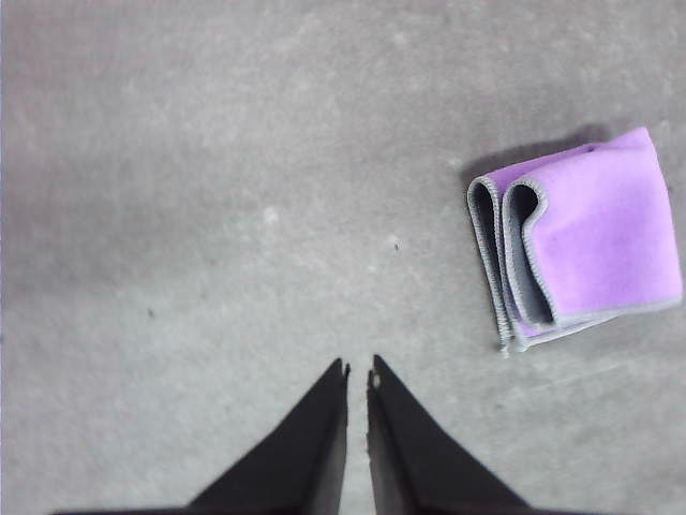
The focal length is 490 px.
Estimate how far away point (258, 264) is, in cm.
28.8
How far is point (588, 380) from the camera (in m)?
0.334
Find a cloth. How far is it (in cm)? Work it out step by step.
Pixel: (575, 230)
Edges: (551, 154), (600, 322)
Apparent size = √((600 - 551)² + (322 - 154)²) = 175 px
Actual size ≈ 11.8 cm
Depth = focal length × actual size / apparent size = 490 × 11.8 / 175 = 33.0 cm
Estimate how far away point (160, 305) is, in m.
0.273
